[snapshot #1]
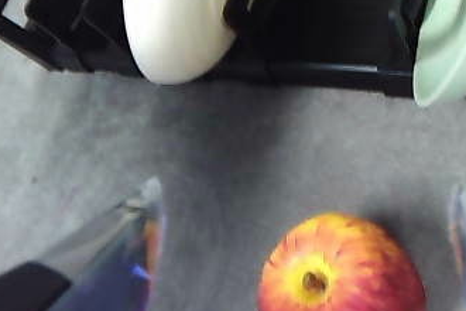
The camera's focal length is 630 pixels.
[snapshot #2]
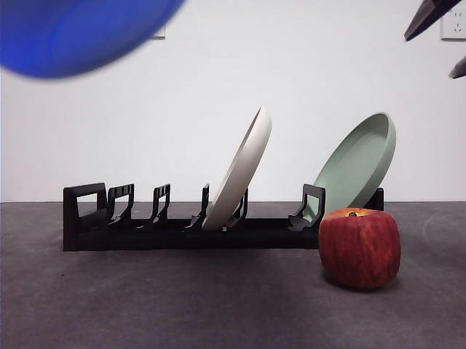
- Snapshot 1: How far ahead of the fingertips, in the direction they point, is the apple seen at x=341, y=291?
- about 0.106 m
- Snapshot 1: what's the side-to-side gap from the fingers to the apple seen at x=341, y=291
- right: 0.014 m
